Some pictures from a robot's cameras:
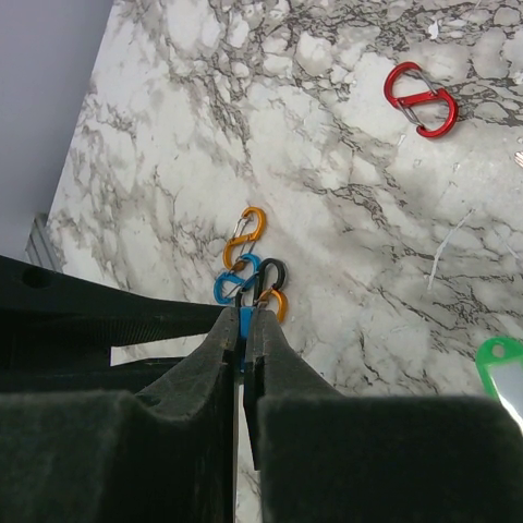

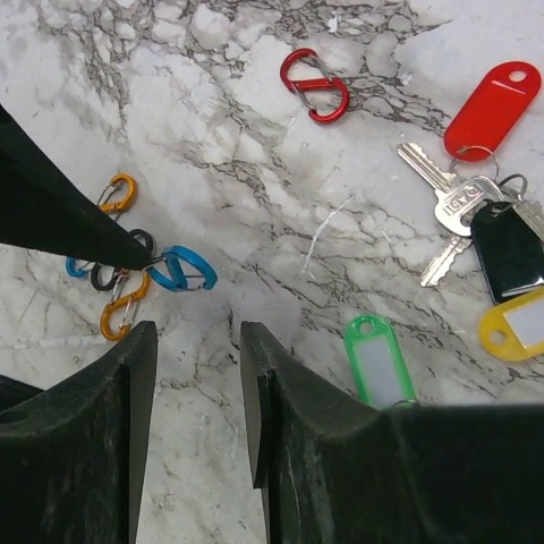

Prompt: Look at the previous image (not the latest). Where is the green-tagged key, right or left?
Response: right

